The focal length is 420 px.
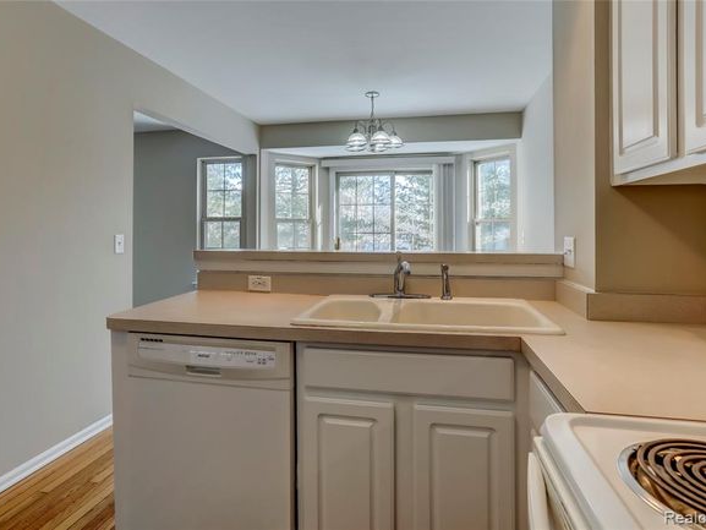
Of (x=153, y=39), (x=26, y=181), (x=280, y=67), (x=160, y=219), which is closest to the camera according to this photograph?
(x=26, y=181)

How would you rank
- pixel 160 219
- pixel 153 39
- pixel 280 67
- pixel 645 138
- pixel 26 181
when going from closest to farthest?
pixel 645 138, pixel 26 181, pixel 153 39, pixel 280 67, pixel 160 219

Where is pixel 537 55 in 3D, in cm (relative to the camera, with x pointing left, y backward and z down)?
(-137, -314, -155)

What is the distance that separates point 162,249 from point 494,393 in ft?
14.4

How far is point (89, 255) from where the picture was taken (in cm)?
252

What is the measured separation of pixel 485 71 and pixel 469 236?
2.14m

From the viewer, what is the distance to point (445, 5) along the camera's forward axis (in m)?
2.46

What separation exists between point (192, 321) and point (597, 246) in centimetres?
135

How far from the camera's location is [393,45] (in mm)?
2971

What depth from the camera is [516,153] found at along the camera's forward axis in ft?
15.1

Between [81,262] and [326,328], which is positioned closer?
[326,328]

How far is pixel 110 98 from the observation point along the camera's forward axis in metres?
2.66

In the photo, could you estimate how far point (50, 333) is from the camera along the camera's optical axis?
2256 mm

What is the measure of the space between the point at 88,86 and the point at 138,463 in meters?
2.23

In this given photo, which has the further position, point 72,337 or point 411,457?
point 72,337

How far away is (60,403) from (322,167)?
3.98 metres

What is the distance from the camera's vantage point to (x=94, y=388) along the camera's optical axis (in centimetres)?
255

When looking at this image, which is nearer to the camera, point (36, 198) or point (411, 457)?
point (411, 457)

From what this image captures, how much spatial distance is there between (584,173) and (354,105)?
10.4 ft

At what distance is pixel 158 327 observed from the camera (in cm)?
134

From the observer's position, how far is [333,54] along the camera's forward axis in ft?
10.1

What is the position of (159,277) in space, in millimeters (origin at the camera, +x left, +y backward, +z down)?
(2167, -4670, 137)

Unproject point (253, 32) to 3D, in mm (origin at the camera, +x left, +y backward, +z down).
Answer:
(647, -2732, -1517)
